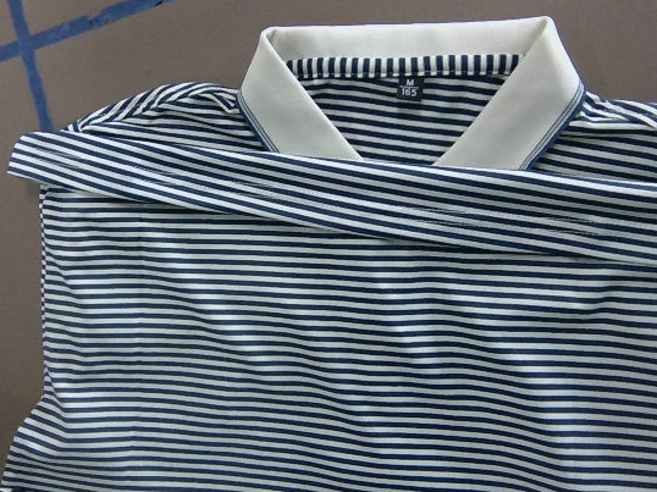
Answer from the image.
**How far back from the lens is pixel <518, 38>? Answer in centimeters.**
Maybe 30 centimeters.

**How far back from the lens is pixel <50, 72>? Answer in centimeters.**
Maybe 36 centimeters.

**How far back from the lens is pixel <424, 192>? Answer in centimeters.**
Maybe 31 centimeters.

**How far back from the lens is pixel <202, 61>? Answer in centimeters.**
Maybe 34 centimeters.

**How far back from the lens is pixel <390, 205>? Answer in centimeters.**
Maybe 32 centimeters.

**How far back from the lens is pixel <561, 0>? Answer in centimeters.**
Maybe 30 centimeters.

